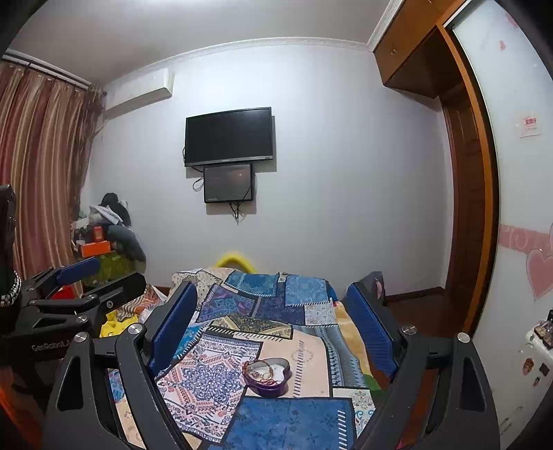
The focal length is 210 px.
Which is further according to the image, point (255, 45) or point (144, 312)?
point (255, 45)

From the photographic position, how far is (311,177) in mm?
1622

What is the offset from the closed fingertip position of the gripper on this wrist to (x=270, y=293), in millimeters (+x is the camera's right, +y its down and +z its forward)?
(5, 271, 864)

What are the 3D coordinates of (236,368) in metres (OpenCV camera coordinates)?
(-0.075, 0.325, 0.417)

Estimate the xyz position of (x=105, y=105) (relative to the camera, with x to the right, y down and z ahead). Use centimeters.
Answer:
(-183.9, -138.5, 156.5)

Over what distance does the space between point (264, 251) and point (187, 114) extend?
1.393 m

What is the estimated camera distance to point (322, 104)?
1.534 meters

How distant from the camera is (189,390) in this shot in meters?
0.313

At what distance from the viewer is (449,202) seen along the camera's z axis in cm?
152.3

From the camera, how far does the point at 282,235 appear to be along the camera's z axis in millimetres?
1698

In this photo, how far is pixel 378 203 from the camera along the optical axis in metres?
1.606

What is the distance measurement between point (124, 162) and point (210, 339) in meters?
2.010

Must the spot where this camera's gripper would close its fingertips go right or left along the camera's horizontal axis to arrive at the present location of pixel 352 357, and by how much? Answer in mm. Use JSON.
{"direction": "right", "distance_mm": 208}

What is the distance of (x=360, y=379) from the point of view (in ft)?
1.135

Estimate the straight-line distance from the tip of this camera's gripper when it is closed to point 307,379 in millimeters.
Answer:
370

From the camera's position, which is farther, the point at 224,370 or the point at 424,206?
the point at 424,206

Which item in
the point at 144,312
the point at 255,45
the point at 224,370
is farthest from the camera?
the point at 255,45

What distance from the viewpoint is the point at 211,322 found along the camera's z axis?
1.942 ft

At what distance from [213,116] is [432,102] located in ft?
7.166

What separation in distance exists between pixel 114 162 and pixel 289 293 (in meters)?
2.113

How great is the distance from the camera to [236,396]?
32.6 cm

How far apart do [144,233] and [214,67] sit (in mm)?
1710

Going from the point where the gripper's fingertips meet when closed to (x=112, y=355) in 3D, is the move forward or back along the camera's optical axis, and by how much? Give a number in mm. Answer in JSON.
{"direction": "back", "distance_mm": 61}

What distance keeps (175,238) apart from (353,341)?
1627 mm

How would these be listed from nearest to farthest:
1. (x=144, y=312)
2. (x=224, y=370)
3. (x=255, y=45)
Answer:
(x=224, y=370) → (x=144, y=312) → (x=255, y=45)

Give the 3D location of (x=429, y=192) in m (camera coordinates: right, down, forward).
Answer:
(1.478, -0.339, 1.550)

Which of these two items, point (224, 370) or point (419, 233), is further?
point (419, 233)
